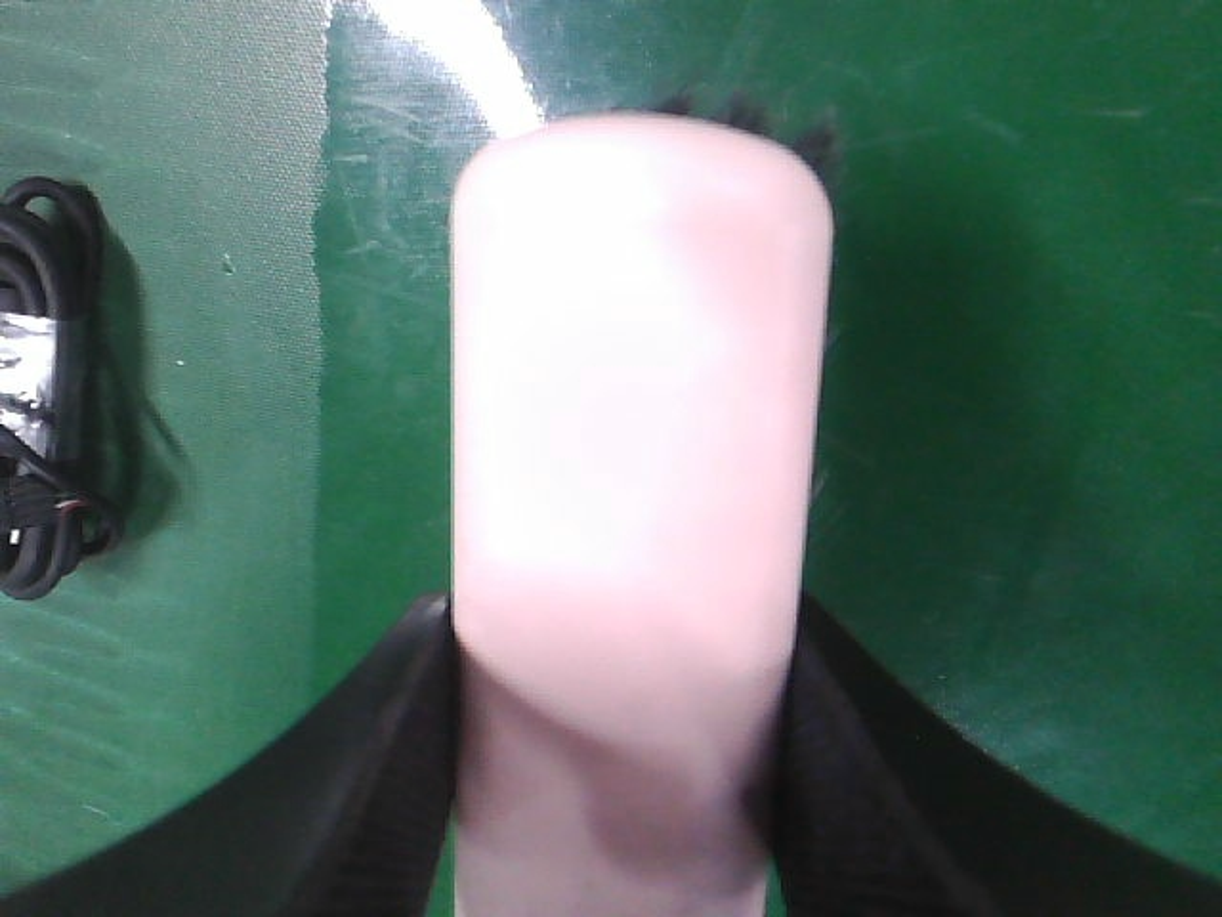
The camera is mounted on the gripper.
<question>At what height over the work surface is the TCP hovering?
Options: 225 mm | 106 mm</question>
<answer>106 mm</answer>
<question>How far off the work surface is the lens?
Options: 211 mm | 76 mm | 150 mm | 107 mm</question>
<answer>211 mm</answer>
